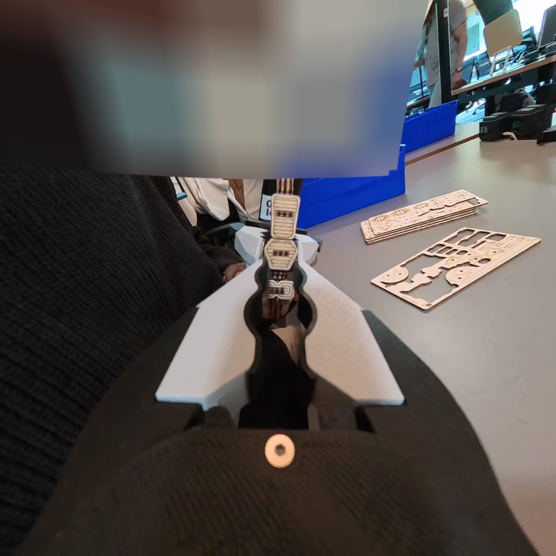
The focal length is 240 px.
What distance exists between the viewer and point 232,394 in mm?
67

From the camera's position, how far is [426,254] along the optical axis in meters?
0.332

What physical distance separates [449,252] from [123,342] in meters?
0.369

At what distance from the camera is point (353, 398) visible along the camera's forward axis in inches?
2.48

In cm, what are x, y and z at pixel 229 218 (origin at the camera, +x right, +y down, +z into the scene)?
(-31.7, -39.5, 161.9)

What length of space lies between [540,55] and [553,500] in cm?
282.9

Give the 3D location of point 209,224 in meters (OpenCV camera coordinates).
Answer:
(-0.414, -0.327, 1.500)

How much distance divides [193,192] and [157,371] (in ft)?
4.853

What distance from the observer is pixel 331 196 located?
585mm

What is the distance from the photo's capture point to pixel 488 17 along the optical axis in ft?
6.230

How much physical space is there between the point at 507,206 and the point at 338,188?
309 millimetres

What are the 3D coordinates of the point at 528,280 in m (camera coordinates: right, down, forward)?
(0.244, 0.002, 0.236)

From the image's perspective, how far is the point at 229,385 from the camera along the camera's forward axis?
0.066 metres

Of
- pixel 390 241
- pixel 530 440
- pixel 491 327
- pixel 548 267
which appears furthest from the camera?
pixel 390 241

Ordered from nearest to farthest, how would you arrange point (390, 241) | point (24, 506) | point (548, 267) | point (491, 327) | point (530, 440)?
point (24, 506) < point (530, 440) < point (491, 327) < point (548, 267) < point (390, 241)

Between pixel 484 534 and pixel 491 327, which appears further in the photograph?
pixel 491 327

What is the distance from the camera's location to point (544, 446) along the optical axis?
13.6 centimetres

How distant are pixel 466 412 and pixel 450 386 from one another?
0.021 metres

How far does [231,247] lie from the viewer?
1.290 m

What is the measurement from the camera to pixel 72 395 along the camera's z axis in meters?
0.119

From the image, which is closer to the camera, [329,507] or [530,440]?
[329,507]

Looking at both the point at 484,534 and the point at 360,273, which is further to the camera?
the point at 360,273

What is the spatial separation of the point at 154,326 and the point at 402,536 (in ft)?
0.594
